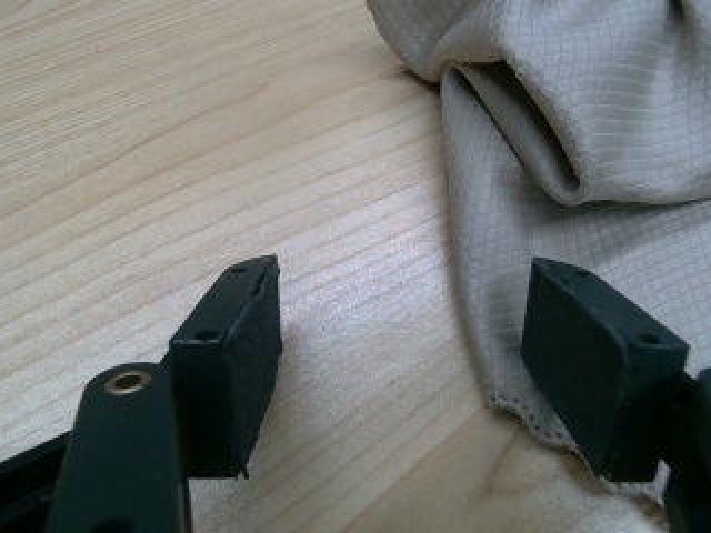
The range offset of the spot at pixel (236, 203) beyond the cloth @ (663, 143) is 0.027 meters.
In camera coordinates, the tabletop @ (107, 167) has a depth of 0.136 meters.
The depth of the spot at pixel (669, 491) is 0.063 meters.
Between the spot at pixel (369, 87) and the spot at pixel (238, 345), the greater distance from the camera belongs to the spot at pixel (369, 87).
